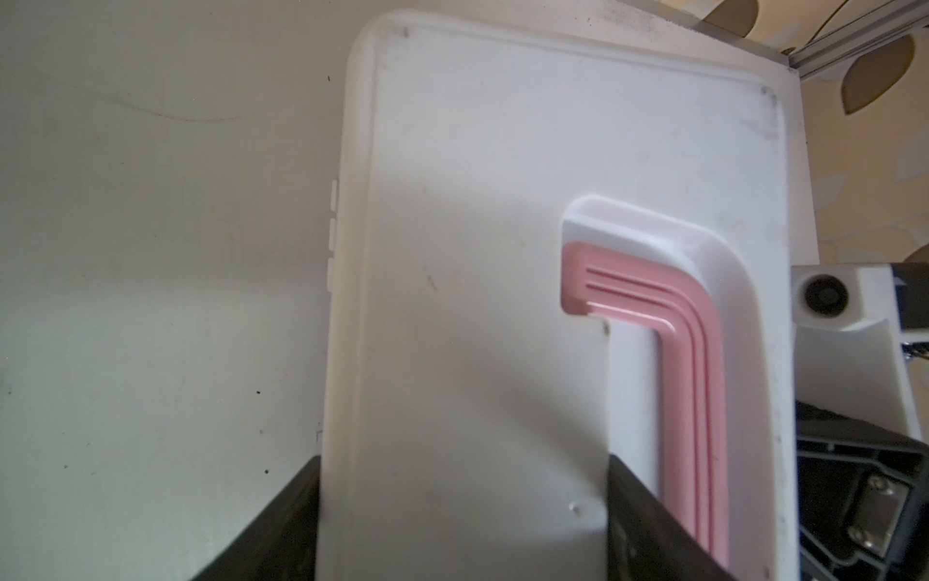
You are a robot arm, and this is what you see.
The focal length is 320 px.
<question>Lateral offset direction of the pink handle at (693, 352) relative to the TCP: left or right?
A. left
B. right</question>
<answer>B.</answer>
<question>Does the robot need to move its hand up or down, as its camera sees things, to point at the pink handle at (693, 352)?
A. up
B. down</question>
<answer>A.</answer>
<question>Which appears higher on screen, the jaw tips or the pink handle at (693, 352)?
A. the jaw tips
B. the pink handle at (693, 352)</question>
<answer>B.</answer>
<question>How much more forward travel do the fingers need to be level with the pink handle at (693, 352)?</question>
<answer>0.019 m</answer>
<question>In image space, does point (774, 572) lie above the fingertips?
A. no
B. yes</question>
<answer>A.</answer>
